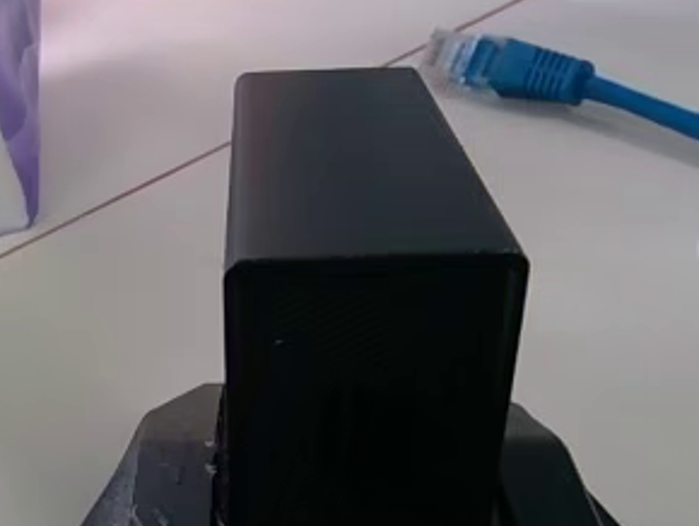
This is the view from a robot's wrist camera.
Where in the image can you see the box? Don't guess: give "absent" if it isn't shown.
(369,380)
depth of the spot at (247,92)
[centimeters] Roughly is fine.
That's 9 centimeters.
